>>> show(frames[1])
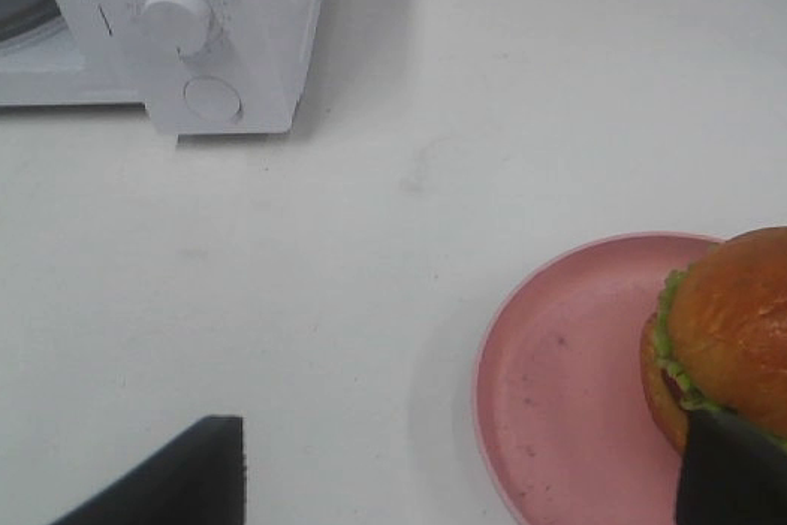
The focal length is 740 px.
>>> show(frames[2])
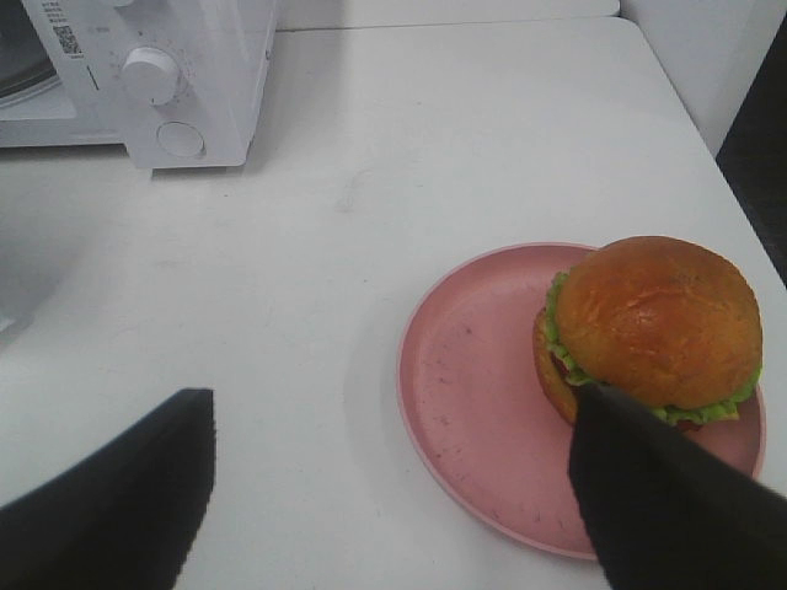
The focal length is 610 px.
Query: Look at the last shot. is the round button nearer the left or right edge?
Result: Left.
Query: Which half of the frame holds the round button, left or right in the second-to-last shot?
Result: Left.
